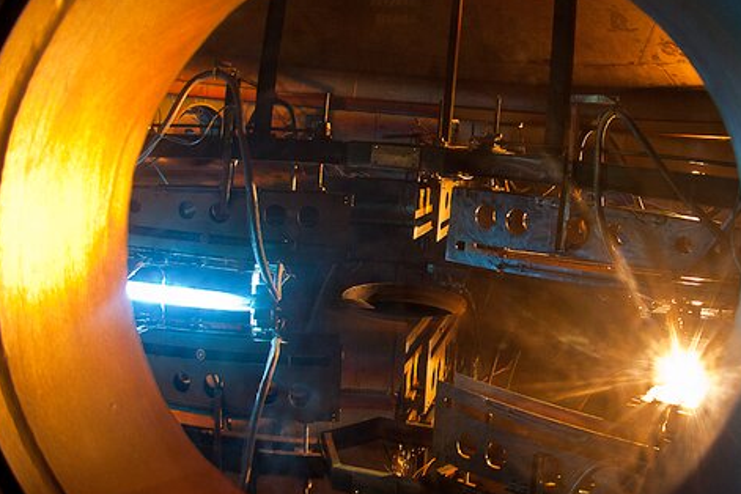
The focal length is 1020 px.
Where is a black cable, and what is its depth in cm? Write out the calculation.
Location: (257, 412)
Edges: (241, 488), (277, 335)
Apparent size = √((277 - 241)² + (488 - 335)²) = 157 px
True size ≈ 15.3 cm
Depth = focal length · true size / apparent size = 1020 · 15.3 / 157 = 99.4 cm
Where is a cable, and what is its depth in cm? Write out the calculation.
Location: (246, 156)
Edges: (192, 77), (277, 301)
Apparent size = √((277 - 192)² + (301 - 77)²) = 240 px
True size ≈ 23.3 cm
Depth = focal length · true size / apparent size = 1020 · 23.3 / 240 = 99.0 cm
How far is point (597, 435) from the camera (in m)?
0.84
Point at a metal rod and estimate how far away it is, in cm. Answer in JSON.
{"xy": [562, 57], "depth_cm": 94.1}
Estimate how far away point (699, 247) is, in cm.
92.2
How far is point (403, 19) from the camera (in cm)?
117.9
